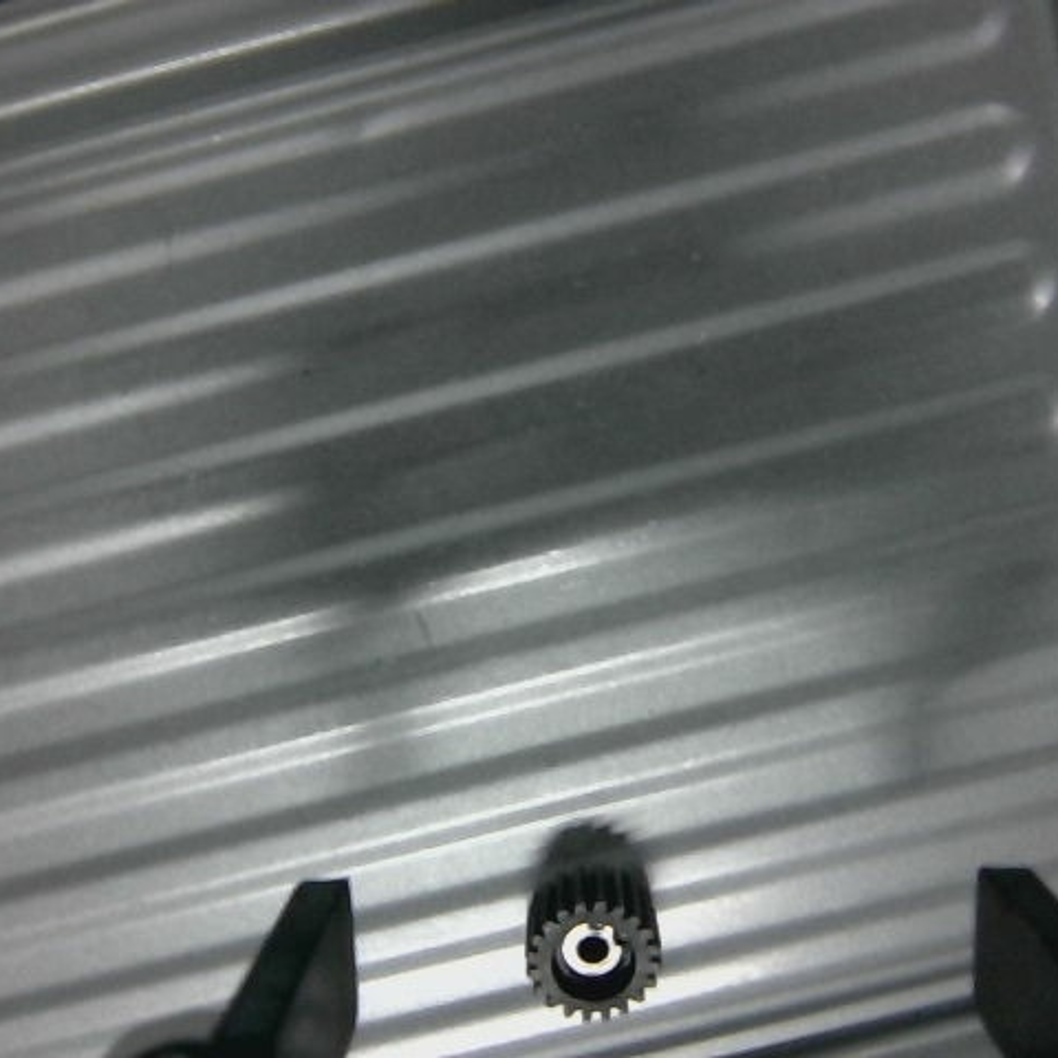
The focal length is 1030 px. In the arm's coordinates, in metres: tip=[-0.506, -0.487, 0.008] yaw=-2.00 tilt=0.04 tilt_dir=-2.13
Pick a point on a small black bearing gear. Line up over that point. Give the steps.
Small black bearing gear: pixel (594, 942)
Going straight down, the gripper lands at: (650, 870)
Error right in the picture ≈ -0.010 m
Error up in the picture ≈ -0.008 m
Picture right, in the arm's axes = (cos(yaw), sin(yaw)) = (cos(-2.00), sin(-2.00)) = (-0.416, -0.909)
Picture up, in the arm's axes = (-sin(yaw), cos(yaw)) = (0.909, -0.416)
Move = error right × picture right + error up × picture up = -0.010 × (-0.416, -0.909) + (-0.008) × (0.909, -0.416) = (-0.003, 0.012) m
Target = tip + move = (-0.506, -0.487) + (-0.003, 0.012) = (-0.509, -0.475) m
Length of the move = √((-0.003)² + 0.012²) = 0.012 m
Lined up before the move (within 0.02 m)? 0.012 < 0.02, so yes
